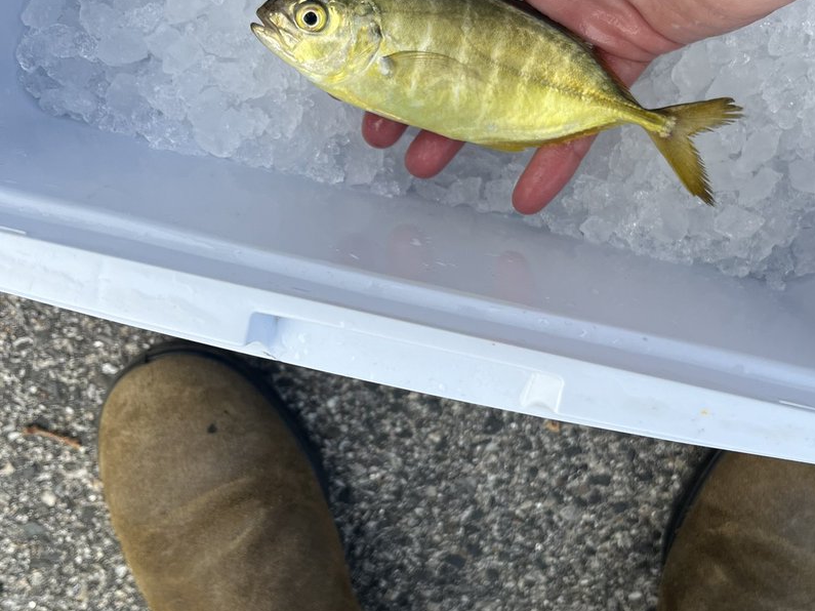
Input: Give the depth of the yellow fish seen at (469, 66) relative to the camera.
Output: 37.2cm
